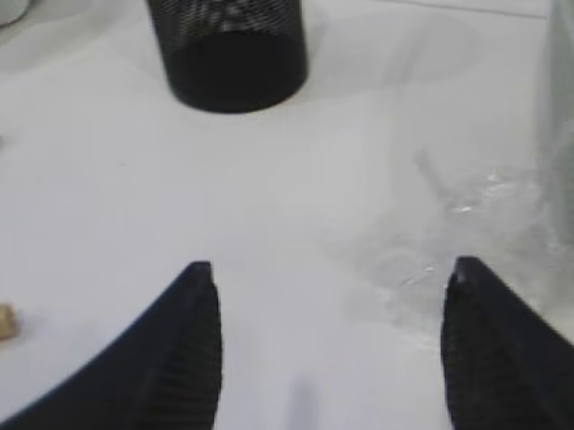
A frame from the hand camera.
whats the distance gripper tips -> the sheet at (466, 232)
6.2 inches
